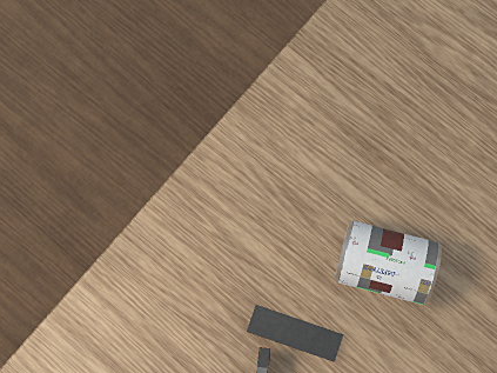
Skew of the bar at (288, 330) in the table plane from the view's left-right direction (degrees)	19
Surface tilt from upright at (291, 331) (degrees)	90
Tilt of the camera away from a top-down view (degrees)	13
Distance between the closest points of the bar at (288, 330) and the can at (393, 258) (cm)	5.7
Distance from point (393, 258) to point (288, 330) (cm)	15.4
